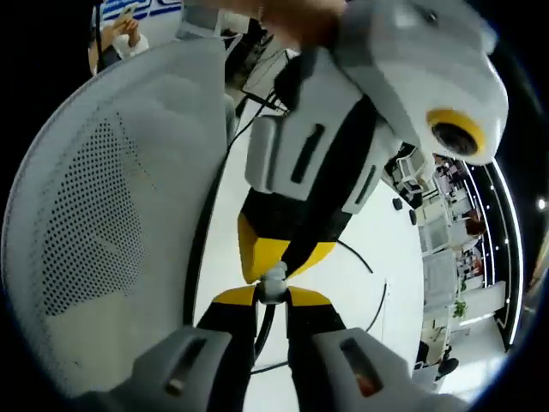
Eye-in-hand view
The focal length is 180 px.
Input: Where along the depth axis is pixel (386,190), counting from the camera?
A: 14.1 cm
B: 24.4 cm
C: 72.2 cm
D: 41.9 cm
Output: C
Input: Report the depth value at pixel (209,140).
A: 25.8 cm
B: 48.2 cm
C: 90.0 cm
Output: A
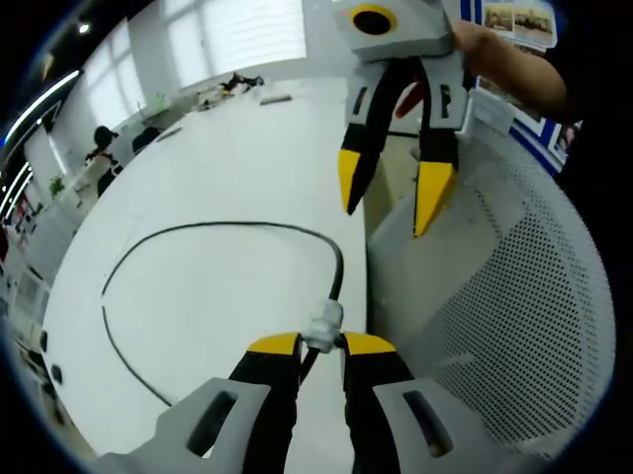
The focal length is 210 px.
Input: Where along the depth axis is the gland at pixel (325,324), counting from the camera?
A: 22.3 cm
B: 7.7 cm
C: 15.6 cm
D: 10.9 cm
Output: D
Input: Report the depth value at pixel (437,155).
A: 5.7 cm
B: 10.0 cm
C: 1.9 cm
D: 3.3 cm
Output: B
